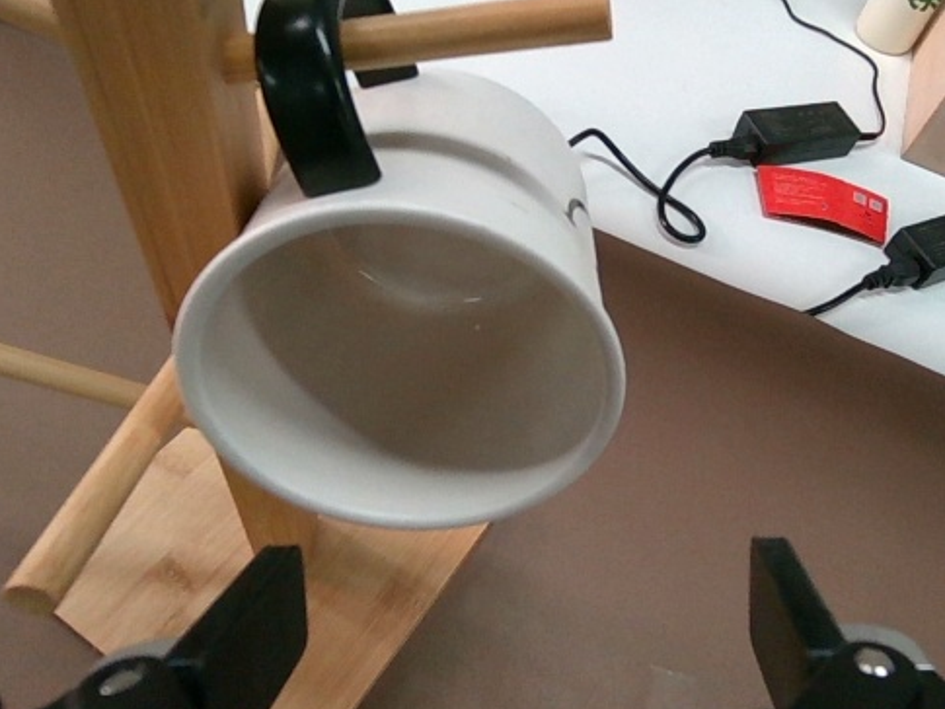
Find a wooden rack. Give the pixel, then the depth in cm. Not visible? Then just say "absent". <143, 90>, 14.7cm
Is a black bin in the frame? Nope
